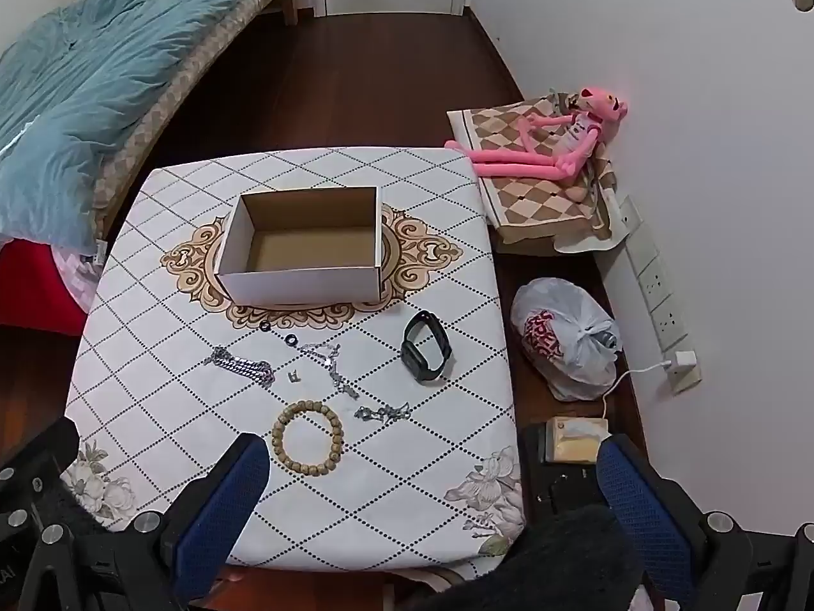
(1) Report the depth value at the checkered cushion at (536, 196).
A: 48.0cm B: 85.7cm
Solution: B
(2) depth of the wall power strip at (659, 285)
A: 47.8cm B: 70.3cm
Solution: B
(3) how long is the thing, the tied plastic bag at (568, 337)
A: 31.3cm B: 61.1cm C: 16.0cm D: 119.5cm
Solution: A
